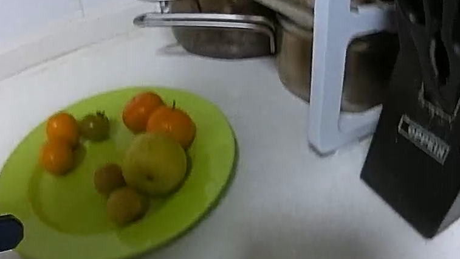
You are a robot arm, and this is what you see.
I'm curious how wide the large green apple seen at (153, 163) is.

4.6 centimeters

Tell me which of the black knife block seen at (433, 163) and the large green apple seen at (153, 163) is more distant from the lens.

The large green apple

Estimate depth: the round brown fruit seen at (126, 205).

25.7 centimeters

